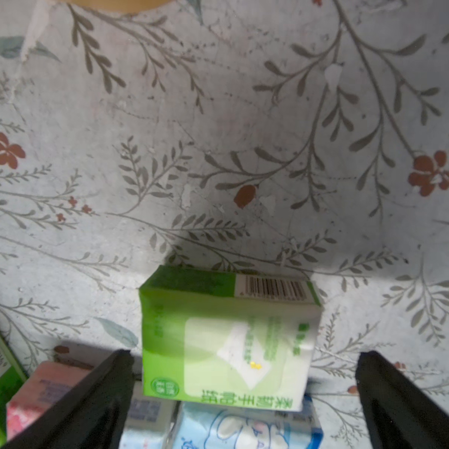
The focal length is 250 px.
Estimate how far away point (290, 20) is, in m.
0.092
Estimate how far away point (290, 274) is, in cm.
12.5
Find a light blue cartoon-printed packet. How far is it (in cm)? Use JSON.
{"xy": [210, 426], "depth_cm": 12.1}
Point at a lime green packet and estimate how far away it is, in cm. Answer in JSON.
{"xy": [230, 328], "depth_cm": 9.9}
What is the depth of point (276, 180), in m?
0.110
